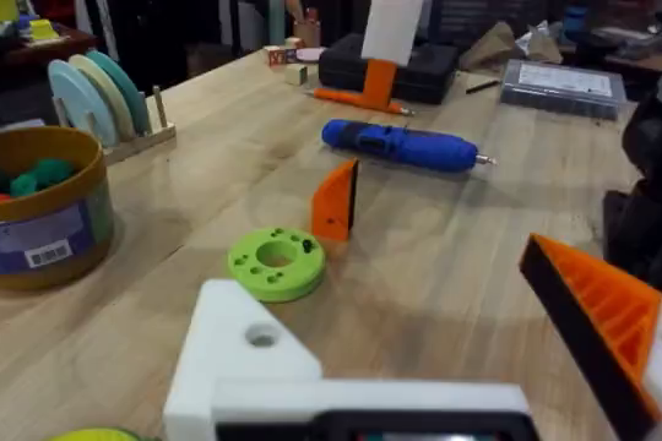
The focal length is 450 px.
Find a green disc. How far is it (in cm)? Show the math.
Location: (276, 256)
Opposite edges: (228, 265), (324, 265)
Apparent size = 324 - 228 = 96 px
Physical size ~ 8.6 cm
Depth = focal length * physical size / apparent size = 450 * 8.6 / 96 = 40.3 cm
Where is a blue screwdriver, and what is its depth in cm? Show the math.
Location: (441, 152)
Opposite edges: (321, 135), (495, 159)
Apparent size = sqrt((495 - 321)**2 + (159 - 135)**2) = 176 px
Physical size ~ 23.8 cm
Depth = focal length * physical size / apparent size = 450 * 23.8 / 176 = 60.9 cm
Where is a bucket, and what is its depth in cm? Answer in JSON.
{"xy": [31, 240], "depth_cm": 35.5}
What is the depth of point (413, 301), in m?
0.394
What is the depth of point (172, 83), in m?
2.673
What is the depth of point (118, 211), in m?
0.497
